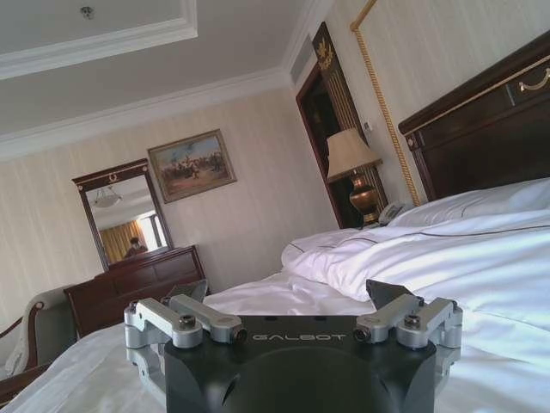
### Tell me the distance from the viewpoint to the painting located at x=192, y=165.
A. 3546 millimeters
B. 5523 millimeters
A

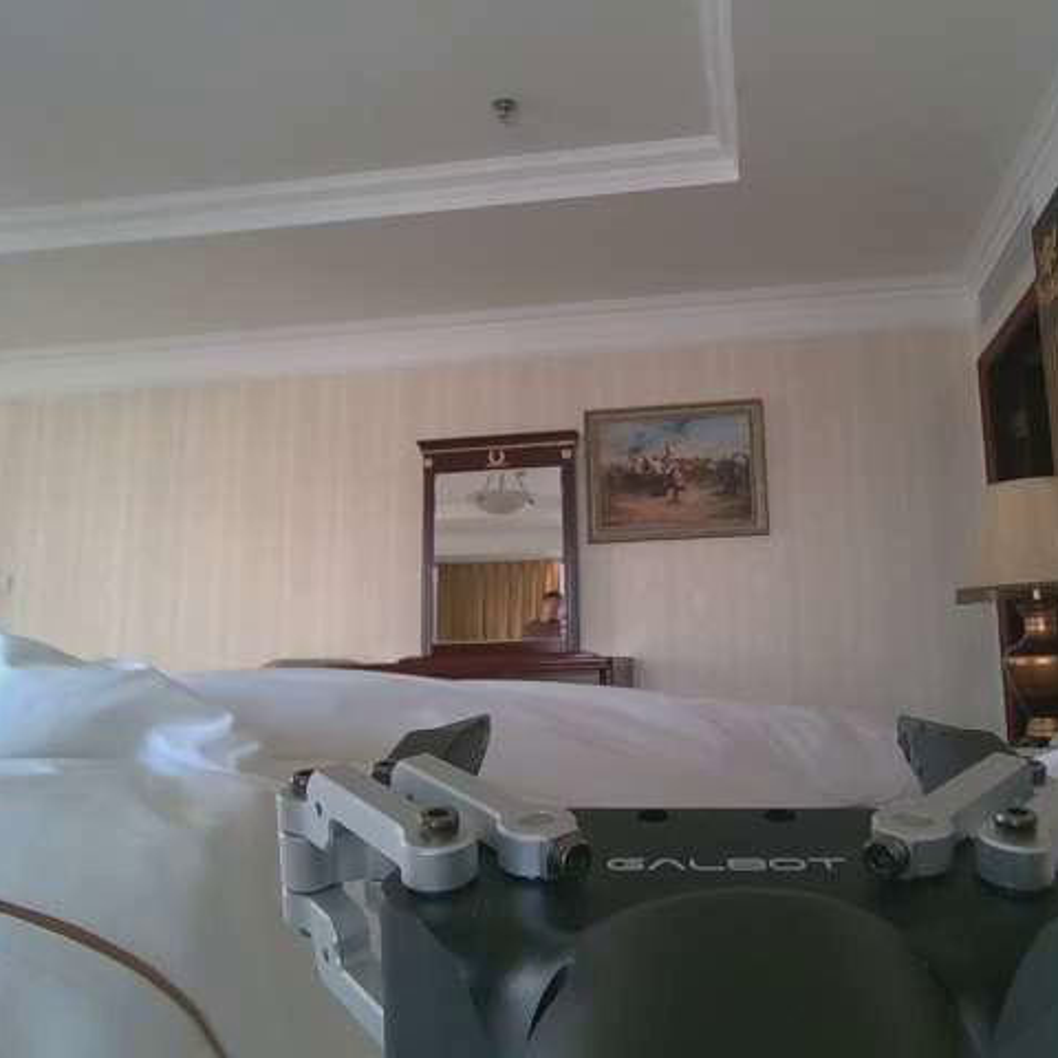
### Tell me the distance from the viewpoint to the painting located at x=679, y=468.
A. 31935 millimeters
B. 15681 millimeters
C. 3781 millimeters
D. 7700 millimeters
C

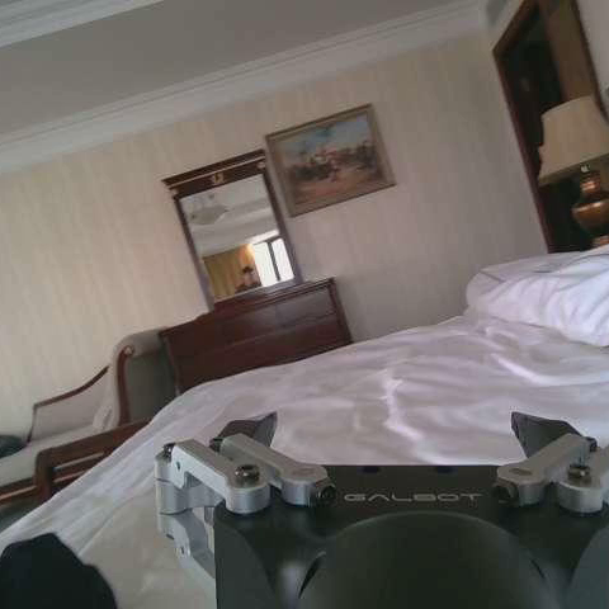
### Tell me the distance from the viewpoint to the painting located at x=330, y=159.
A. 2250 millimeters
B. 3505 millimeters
B

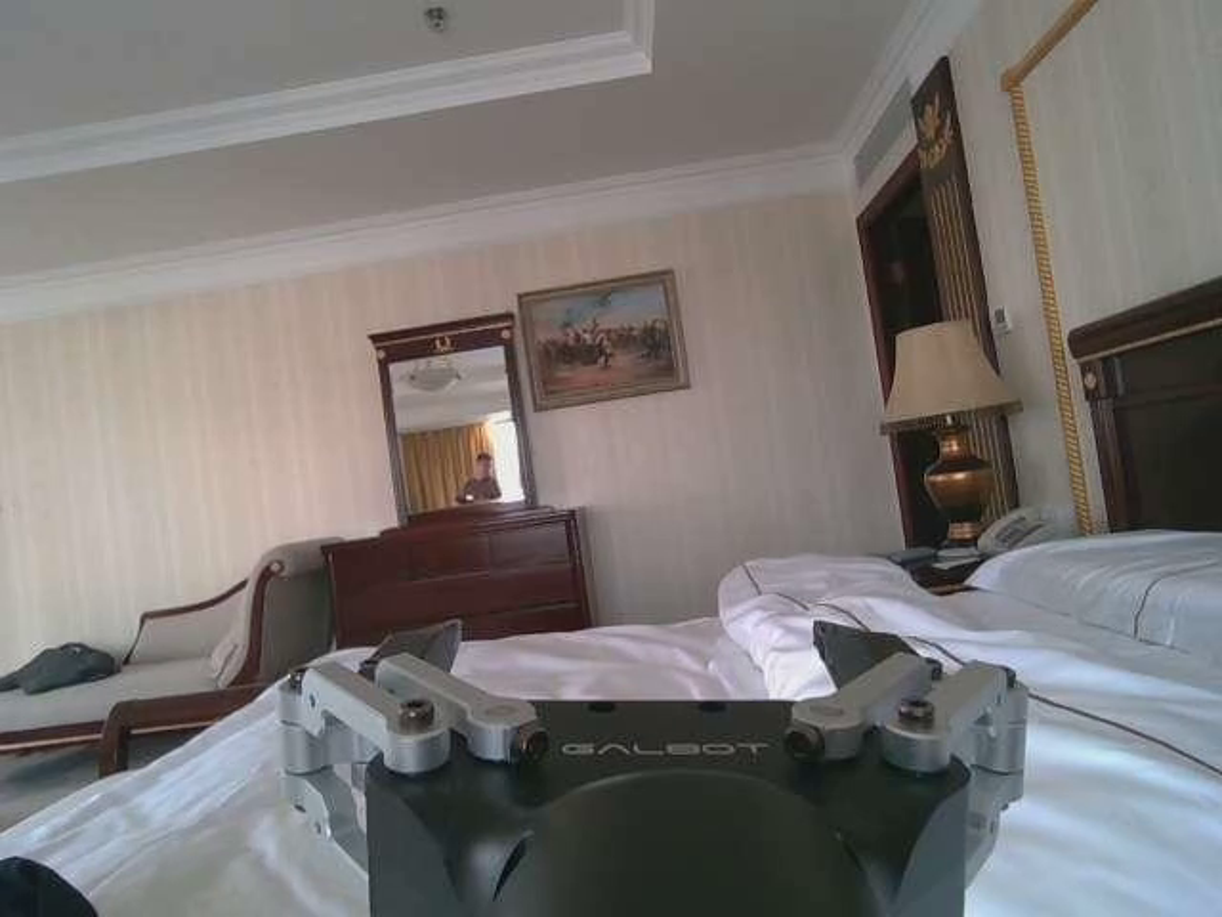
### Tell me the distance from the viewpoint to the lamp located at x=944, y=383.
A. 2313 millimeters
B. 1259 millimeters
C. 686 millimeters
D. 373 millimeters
A

